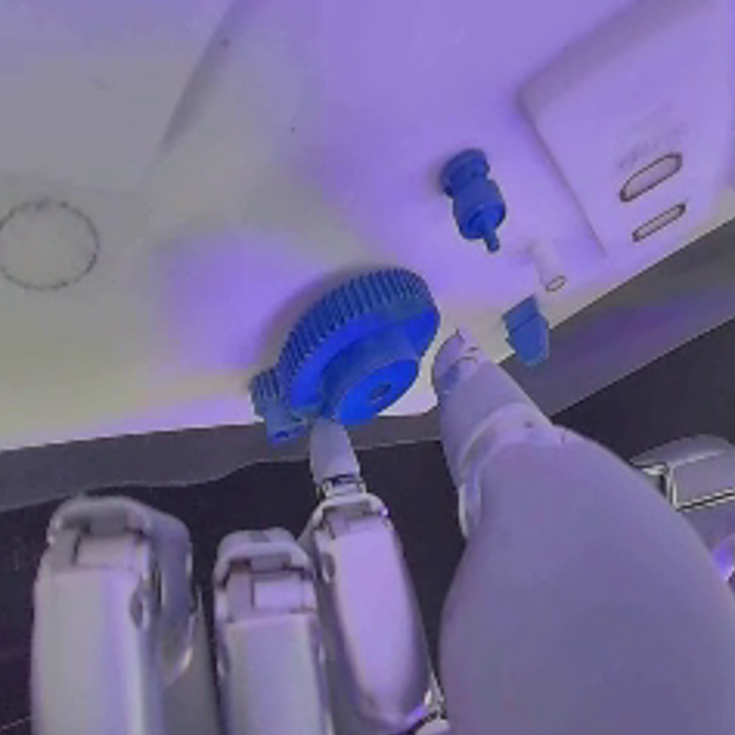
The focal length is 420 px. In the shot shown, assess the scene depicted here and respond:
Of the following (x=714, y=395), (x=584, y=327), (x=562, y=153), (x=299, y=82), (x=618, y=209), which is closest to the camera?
(x=299, y=82)

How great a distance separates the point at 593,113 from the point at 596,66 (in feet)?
0.041

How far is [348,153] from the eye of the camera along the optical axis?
0.321ft

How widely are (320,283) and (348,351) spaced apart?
0.068 feet

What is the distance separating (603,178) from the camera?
117 mm

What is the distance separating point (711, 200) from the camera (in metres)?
0.144

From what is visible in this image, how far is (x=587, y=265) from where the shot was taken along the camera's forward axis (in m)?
0.189

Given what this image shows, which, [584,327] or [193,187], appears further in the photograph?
[584,327]

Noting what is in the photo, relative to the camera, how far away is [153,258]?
100mm

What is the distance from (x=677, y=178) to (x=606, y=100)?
60 mm

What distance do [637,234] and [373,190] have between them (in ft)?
0.387

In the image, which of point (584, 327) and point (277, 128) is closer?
point (277, 128)

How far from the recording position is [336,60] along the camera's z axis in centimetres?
7.6

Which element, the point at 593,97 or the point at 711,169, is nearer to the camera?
the point at 593,97

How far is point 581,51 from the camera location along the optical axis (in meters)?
0.083

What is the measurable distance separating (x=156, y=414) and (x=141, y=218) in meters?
0.092

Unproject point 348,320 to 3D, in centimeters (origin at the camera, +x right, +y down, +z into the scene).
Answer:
(-0.6, -1.2, 13.7)

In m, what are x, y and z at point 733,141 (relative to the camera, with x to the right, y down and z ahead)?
(0.130, -0.079, 0.113)

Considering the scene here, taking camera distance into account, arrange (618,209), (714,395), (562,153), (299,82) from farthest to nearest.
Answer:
(714,395) → (618,209) → (562,153) → (299,82)

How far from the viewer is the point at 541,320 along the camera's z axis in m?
0.199

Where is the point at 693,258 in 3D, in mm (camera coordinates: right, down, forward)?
(206, -69, 220)

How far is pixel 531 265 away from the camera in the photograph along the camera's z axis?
0.572 feet
